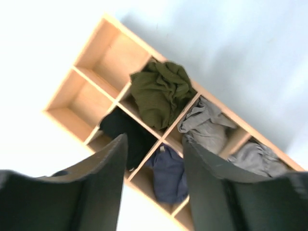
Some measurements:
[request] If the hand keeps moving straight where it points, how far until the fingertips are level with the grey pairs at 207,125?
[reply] approx. 67 millimetres
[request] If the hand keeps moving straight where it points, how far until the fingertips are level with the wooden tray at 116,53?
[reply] approx. 185 millimetres
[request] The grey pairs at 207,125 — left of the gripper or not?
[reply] no
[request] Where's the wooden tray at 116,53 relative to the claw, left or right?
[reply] left
